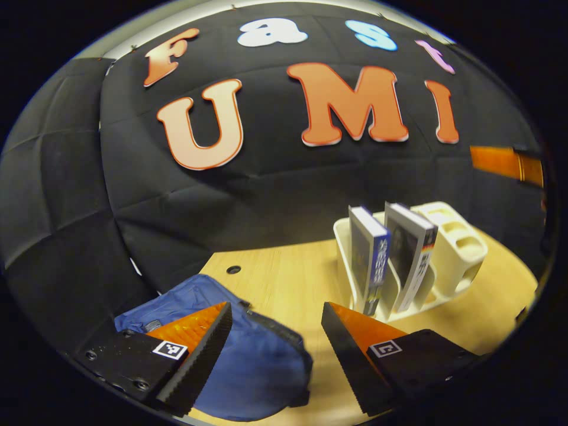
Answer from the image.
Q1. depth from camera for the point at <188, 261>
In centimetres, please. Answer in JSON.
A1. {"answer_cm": 75.5}

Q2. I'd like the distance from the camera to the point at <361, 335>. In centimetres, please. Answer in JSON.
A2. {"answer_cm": 8.4}

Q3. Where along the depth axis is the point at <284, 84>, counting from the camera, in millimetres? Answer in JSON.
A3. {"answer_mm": 472}

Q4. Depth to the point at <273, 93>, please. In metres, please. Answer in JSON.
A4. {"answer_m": 0.487}

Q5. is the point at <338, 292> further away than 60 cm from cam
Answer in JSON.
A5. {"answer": false}

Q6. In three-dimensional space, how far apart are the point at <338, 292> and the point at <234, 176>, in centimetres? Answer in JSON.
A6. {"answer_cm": 52.9}

